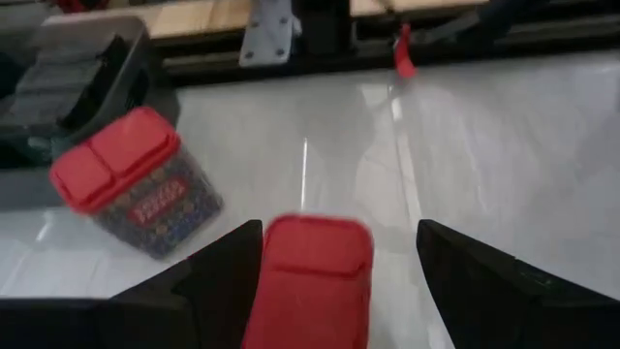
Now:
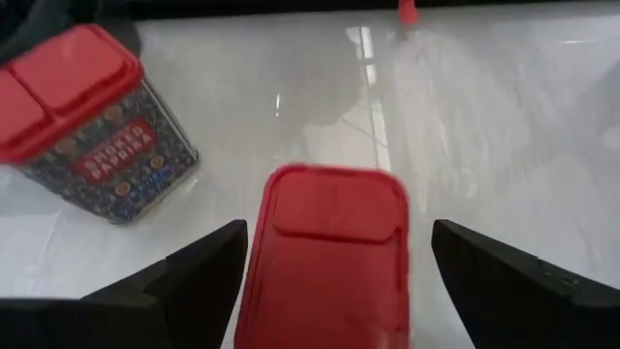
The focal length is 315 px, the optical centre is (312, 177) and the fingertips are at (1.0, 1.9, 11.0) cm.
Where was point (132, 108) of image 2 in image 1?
[171, 168]
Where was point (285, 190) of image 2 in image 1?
[278, 235]
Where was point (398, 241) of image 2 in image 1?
[363, 274]
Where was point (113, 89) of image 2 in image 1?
[158, 156]
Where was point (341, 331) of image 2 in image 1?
[313, 342]
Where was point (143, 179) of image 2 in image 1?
[178, 222]
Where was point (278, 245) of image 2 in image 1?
[272, 277]
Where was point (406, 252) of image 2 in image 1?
[368, 282]
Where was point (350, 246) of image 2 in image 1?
[324, 279]
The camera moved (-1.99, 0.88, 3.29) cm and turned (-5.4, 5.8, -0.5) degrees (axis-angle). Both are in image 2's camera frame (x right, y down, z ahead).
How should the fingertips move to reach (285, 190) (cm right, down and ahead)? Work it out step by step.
Same point in image 1: (278, 235)
Lens distortion: small
With the camera's turn undone = (278, 235) rotated by (5.4, -5.8, 0.5) degrees = (246, 205)
Parallax in x = 246 - 285 = -39 px
Pixels from centre = 246 - 312 = -66 px
Depth = (focal length * move right - pixels from centre * move ahead) / parallax = (315 * (-1.99) - (-66) * 3.29) / (-39) = (-626.85 - (-217.14)) / (-39) = -409.71 / (-39) = 10.5 cm
Right of the camera = (x - centre x) * depth / focal length = (285 - 312) * 10.5 / 315 = -0.9 cm
Down from the camera = (y - centre y) * depth / focal length = (190 - 177) * 10.5 / 315 = 0.4 cm
From the fingertips = (right, down, depth) - fingertips = (-0.9, 0.4, 10.5) - (1.0, 1.9, 11.0) = (-1.9, -1.5, -0.5) cm
Is that point where the fingertips would close? maybe
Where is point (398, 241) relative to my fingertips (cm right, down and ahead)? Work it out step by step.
Same point in image 1: (363, 274)
Lens distortion: small
With the camera's turn undone = (363, 274) rotated by (5.4, -5.8, 0.5) degrees = (329, 242)
Parallax in x = 329 - 398 = -69 px
Pixels from centre = 329 - 312 = 17 px
Depth = (focal length * move right - pixels from centre * move ahead) / parallax = (315 * (-1.99) - 17 * 3.29) / (-69) = (-626.85 - 55.93) / (-69) = -682.78 / (-69) = 9.9 cm
Right of the camera = (x - centre x) * depth / focal length = (398 - 312) * 9.9 / 315 = 2.7 cm
Down from the camera = (y - centre y) * depth / focal length = (241 - 177) * 9.9 / 315 = 2.0 cm
From the fingertips = (right, down, depth) - fingertips = (2.7, 2.0, 9.9) - (1.0, 1.9, 11.0) = (1.7, 0.1, -1.1) cm
Is that point where the fingertips would close? yes
